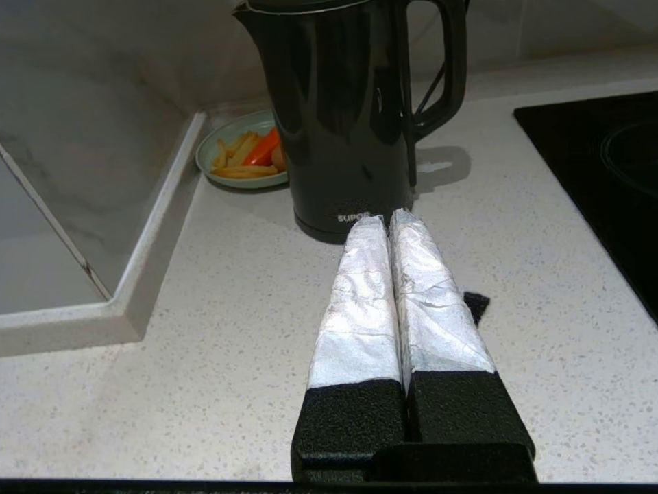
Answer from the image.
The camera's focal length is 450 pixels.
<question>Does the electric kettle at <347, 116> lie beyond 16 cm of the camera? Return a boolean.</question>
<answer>true</answer>
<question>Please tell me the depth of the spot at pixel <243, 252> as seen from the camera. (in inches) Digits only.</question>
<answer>20</answer>
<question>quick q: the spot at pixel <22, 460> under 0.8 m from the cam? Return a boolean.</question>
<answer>true</answer>
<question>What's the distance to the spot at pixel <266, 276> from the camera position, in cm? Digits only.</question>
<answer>47</answer>
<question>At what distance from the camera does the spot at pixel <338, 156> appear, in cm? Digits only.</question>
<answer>42</answer>
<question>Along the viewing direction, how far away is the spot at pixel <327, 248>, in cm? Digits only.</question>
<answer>49</answer>
